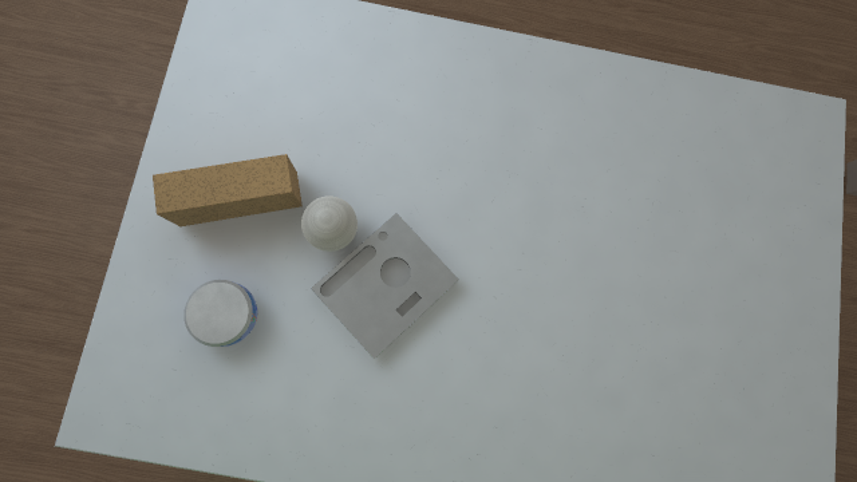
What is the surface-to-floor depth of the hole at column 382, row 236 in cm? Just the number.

0.5

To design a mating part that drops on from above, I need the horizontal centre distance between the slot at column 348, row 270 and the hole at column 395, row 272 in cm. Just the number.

6.3

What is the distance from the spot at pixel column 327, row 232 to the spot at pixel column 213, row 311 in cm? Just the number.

17.6

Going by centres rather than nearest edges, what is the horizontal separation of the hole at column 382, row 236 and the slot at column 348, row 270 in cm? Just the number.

6.6

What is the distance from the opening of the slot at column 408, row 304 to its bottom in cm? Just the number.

1.4

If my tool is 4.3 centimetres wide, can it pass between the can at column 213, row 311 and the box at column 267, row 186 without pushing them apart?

yes

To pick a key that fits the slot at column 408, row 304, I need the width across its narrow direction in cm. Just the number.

1.3

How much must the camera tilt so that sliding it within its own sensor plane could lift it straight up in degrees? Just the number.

79

